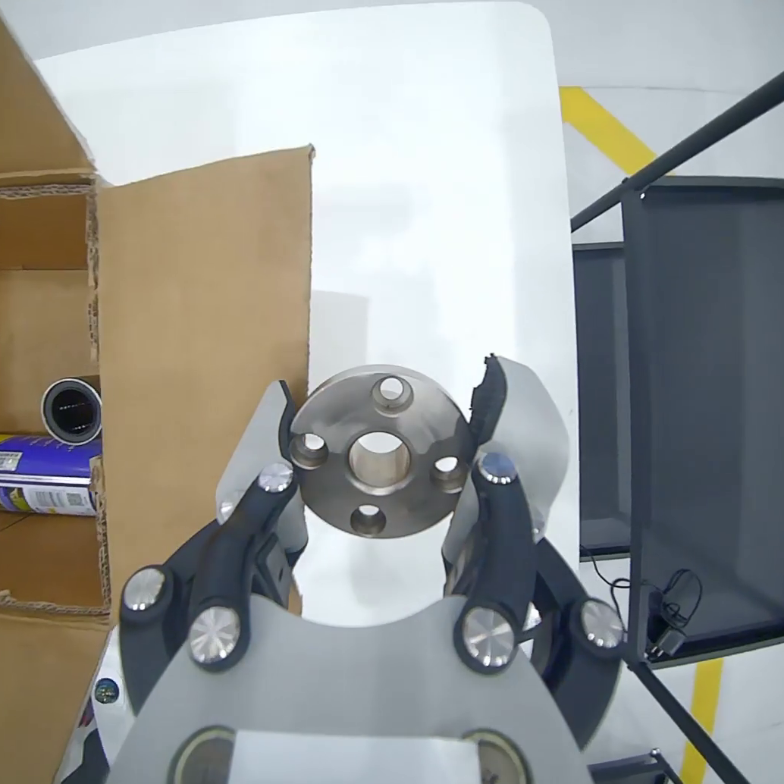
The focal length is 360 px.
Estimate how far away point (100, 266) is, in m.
0.175
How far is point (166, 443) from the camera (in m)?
0.176
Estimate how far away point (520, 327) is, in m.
0.336
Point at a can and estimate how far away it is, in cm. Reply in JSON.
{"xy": [9, 471], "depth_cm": 27.8}
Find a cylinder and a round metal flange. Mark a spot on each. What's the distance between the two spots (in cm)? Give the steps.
Cylinder: pixel (70, 410), depth ≈ 27.6 cm
Round metal flange: pixel (380, 493), depth ≈ 11.7 cm
Difference across the image ≈ 23.1 cm
Depth difference = 27.6 - 11.7 = 15.9 cm
Straight-line distance = √(difference across the image² + depth difference²) = √(23.1² + 15.9²) = 28.0 cm
